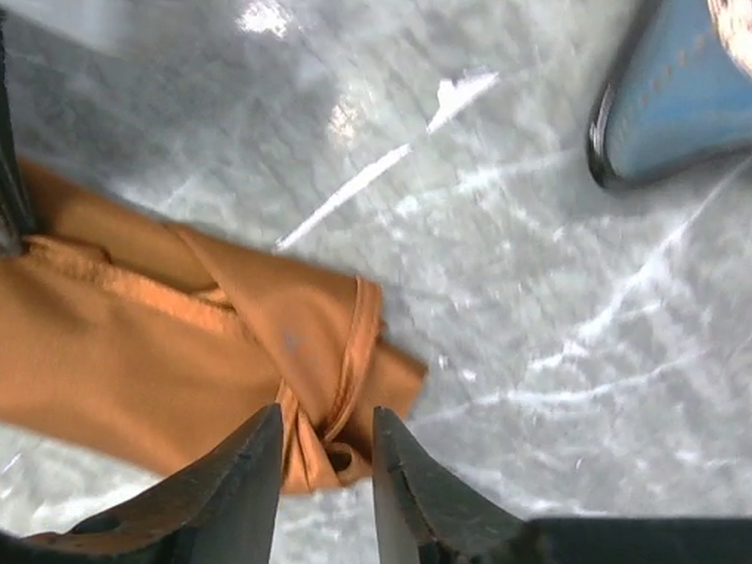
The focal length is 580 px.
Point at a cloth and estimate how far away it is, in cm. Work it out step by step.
Location: (135, 337)
Endpoints: (90, 447), (166, 223)
Span in pixels = sqrt((166 - 90)**2 + (447 - 223)**2) = 237 px
True span ~ 8.0 cm
Depth = focal length * true span / span in pixels = 580 * 8.0 / 237 = 19.6 cm
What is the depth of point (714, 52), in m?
0.177
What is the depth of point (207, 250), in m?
0.189
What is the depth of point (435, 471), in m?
0.100
